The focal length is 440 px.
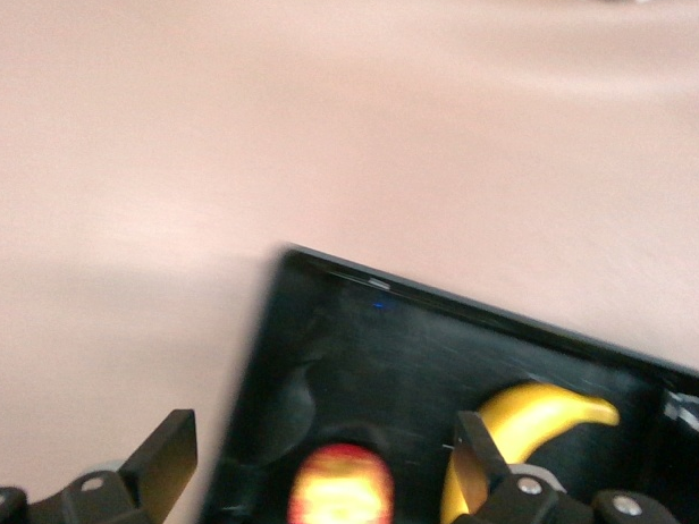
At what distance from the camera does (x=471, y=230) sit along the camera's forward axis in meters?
0.354

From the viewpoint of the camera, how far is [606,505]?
0.315ft

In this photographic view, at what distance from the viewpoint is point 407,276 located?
0.357 metres

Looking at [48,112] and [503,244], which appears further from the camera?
[48,112]

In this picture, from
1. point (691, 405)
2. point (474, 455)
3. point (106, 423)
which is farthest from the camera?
point (106, 423)

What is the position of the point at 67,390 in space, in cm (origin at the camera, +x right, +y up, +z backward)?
(-24.5, -11.2, -37.9)

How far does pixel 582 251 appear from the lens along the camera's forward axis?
1.133ft

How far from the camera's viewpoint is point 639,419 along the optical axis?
1.088ft

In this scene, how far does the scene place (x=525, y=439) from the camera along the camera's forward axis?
0.309m

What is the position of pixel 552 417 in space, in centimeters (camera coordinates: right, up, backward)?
(14.6, -11.3, -31.3)

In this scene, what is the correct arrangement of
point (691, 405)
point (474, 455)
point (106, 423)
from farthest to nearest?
1. point (106, 423)
2. point (691, 405)
3. point (474, 455)

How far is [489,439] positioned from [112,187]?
377 millimetres

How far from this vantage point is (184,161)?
381 millimetres

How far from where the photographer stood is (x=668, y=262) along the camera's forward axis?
339 millimetres

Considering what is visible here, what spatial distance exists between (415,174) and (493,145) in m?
0.066

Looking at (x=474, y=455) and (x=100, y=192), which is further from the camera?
(x=100, y=192)

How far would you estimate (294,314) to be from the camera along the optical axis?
1.154ft

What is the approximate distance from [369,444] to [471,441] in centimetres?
24.0

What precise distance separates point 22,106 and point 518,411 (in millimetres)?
494

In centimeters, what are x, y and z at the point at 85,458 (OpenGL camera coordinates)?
(-22.7, -16.9, -37.4)

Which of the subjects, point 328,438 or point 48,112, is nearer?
point 328,438

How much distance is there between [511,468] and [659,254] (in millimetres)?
305

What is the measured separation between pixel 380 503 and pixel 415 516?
72 millimetres
